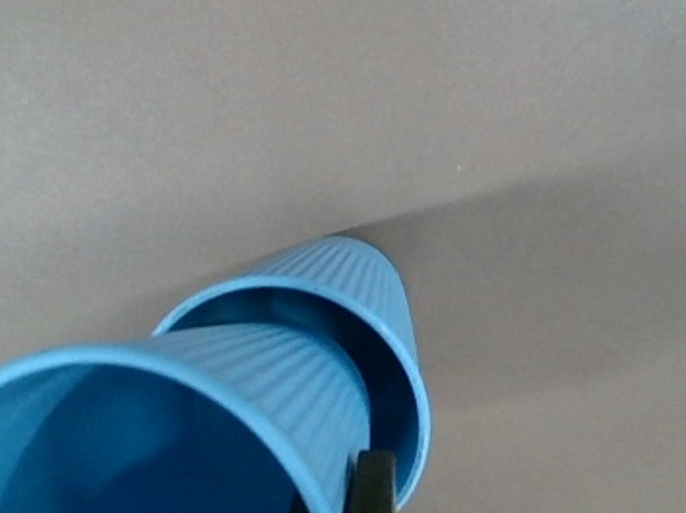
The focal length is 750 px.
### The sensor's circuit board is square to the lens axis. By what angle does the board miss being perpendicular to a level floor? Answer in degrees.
74 degrees

